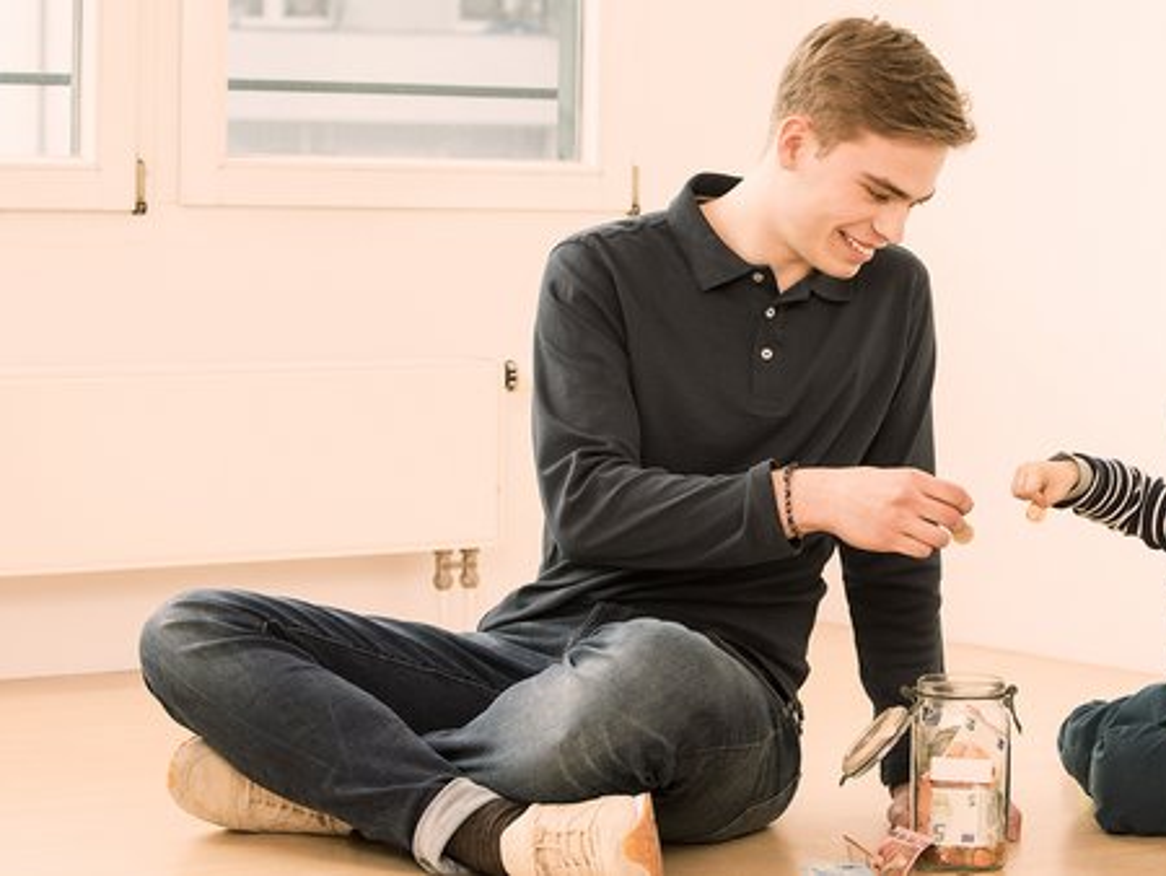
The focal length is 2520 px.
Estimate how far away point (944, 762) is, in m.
2.256
